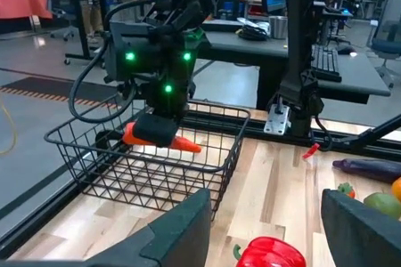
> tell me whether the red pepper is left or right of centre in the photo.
Right.
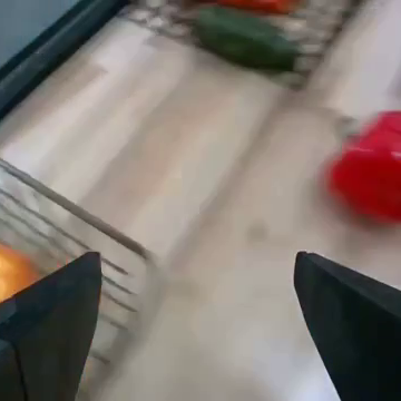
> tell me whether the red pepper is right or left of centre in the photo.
Right.
